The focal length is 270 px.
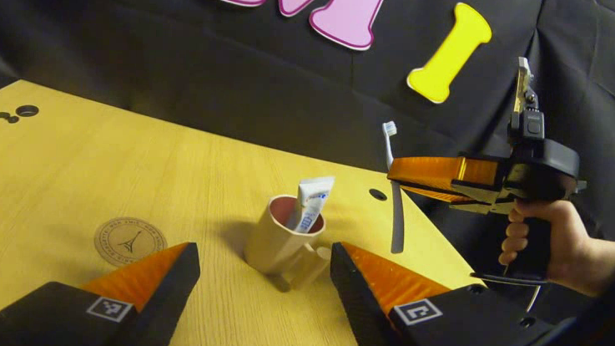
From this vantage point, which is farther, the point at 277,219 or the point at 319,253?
the point at 277,219

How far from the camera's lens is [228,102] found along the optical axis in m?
0.53

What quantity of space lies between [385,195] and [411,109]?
270mm

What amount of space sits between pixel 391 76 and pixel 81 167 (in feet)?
2.15

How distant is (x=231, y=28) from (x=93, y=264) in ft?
1.58

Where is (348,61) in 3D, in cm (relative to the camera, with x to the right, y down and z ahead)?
(9.3, -26.2, 51.5)

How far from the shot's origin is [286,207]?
0.34 meters

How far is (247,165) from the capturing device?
0.55 metres

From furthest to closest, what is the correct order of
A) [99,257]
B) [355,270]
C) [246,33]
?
[246,33] > [99,257] > [355,270]

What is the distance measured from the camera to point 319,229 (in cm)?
31.9

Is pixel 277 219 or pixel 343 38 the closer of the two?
pixel 277 219

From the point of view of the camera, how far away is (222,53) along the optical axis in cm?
44.5

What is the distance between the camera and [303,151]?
676 millimetres

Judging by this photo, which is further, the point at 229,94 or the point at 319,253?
the point at 229,94

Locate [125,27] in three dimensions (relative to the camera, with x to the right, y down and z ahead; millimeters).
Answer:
(-340, -301, 344)

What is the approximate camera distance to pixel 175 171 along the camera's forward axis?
0.42 meters

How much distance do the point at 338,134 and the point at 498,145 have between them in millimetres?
598

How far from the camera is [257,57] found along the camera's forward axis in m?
0.47

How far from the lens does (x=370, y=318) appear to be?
0.09 metres

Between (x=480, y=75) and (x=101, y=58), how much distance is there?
3.188 ft

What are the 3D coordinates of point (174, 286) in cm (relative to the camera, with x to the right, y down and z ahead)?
(-5.9, 6.4, 10.5)

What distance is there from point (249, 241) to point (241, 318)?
0.12 m

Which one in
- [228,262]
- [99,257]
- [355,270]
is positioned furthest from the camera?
[228,262]
